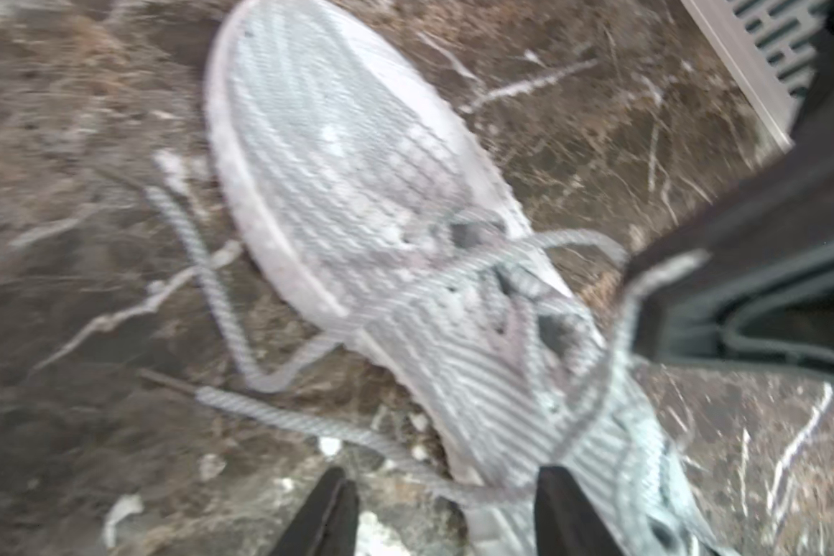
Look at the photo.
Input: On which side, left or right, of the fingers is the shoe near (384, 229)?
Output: left
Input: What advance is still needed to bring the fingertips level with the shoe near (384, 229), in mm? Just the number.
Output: 71
